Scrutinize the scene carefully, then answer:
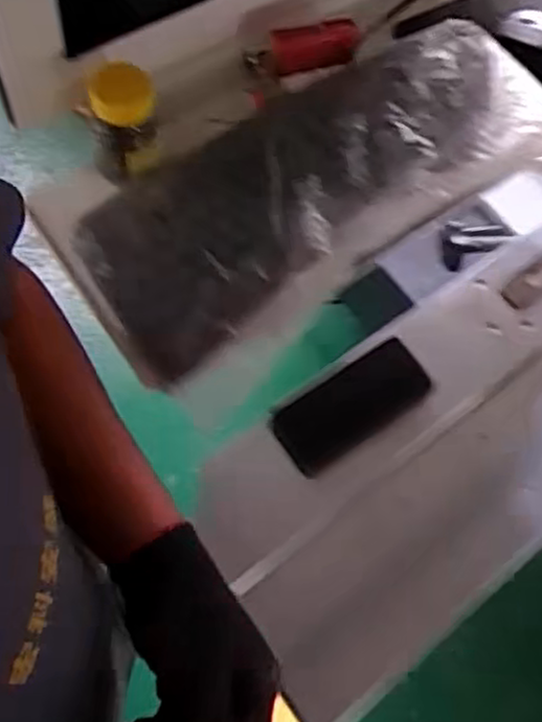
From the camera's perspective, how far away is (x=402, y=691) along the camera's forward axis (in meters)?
1.529

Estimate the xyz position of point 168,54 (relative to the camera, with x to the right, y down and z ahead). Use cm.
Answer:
(-8.8, -26.4, 63.5)

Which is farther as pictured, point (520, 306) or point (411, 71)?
point (520, 306)

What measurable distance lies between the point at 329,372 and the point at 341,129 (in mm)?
233

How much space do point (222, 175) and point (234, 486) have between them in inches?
11.08

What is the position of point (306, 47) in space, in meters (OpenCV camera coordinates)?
(0.031, -0.282, 0.660)

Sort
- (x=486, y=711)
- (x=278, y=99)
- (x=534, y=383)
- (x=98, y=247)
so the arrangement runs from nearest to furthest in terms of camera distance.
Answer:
(x=98, y=247), (x=278, y=99), (x=534, y=383), (x=486, y=711)

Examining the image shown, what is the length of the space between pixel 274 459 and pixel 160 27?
39.3 centimetres

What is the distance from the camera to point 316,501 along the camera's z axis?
0.705 metres

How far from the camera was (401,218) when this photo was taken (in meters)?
0.608

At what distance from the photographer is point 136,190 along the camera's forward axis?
0.598 metres

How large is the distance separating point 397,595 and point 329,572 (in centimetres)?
6.3

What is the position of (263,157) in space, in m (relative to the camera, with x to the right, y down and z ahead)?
(-0.007, -0.170, 0.617)

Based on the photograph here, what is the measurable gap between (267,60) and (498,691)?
142.0 cm

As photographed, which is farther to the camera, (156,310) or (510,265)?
(510,265)

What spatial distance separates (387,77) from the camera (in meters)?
0.678

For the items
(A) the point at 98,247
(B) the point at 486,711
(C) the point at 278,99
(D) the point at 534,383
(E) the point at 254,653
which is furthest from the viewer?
(B) the point at 486,711

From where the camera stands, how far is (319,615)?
2.201 ft

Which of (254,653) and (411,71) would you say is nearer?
(254,653)

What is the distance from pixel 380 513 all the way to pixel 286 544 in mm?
93

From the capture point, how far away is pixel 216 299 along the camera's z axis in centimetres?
59.1

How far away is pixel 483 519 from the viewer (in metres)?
0.723

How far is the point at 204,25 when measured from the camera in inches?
25.13
